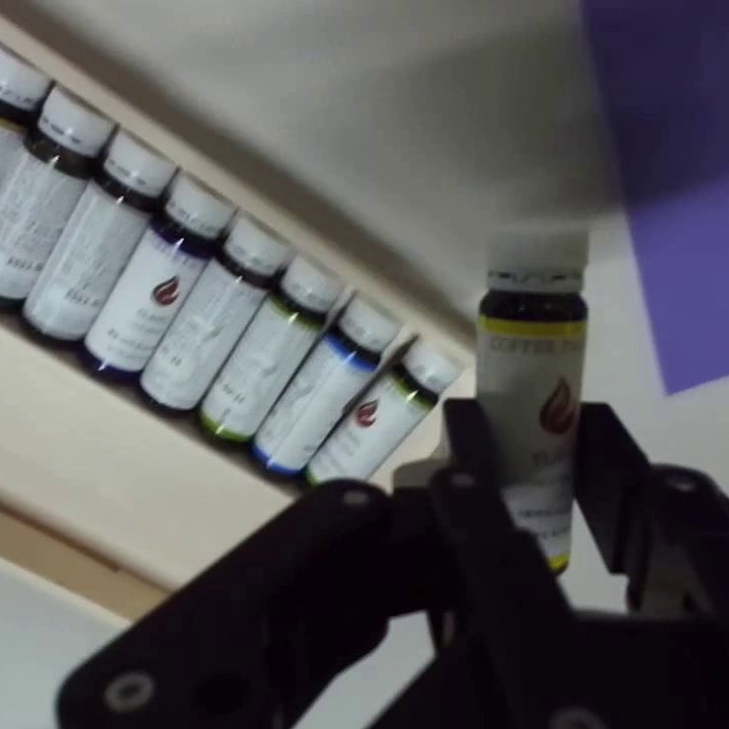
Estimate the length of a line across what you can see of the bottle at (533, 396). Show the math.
Real size ~ 2.3 cm
Endpoints: (475, 393), (580, 399)
Apparent size = sqrt((580 - 475)**2 + (399 - 393)**2) = 105 px
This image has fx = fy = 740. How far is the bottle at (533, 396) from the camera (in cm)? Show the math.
Distance = focal length * real size / apparent size = 740 * 2.3 / 105 = 16.2 cm
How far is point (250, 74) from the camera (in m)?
0.262
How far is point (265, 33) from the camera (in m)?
0.257
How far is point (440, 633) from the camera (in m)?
0.120
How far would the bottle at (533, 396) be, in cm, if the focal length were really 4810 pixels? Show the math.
Distance = focal length * real size / apparent size = 4810 * 2.3 / 105 = 105.4 cm
